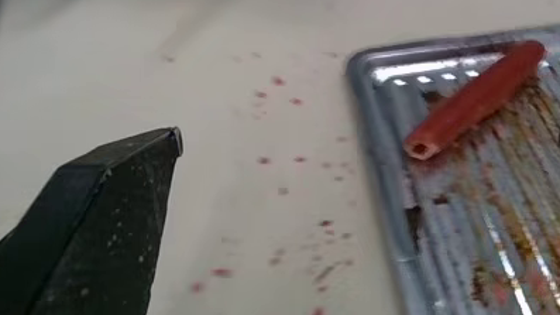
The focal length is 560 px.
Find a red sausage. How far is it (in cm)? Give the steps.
Pixel: (477, 100)
Endpoints: (464, 86), (487, 115)
Apparent size = sqrt((487 - 464)^2 + (115 - 86)^2) = 37 px
Physical size ≈ 1.6 cm
Distance = focal length * physical size / apparent size = 560 * 1.6 / 37 = 24.2 cm
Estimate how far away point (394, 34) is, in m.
0.31
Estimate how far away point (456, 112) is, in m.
0.24
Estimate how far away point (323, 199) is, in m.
0.23
